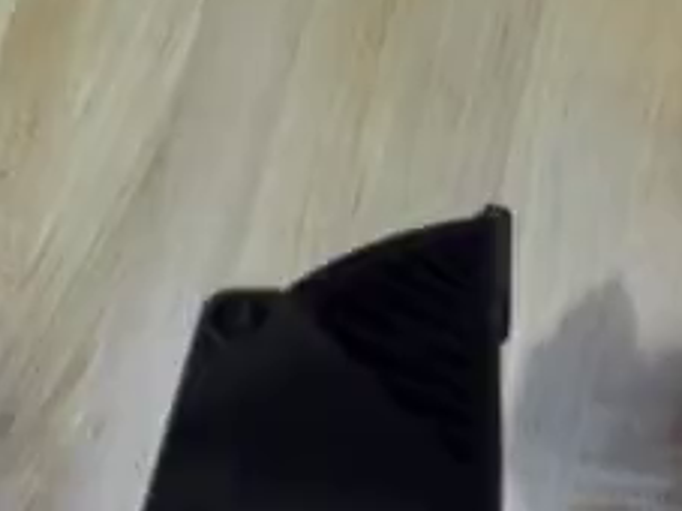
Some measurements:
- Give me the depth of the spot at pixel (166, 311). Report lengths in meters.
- The depth is 0.418 m.
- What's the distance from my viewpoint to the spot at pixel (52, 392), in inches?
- It's 17.0 in away.
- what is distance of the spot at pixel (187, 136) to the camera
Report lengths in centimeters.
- Close to 42.8 cm.
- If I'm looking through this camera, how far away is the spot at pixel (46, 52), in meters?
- I'd estimate 0.466 m.
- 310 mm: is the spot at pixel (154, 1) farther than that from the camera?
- Yes
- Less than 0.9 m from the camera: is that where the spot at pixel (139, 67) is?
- Yes
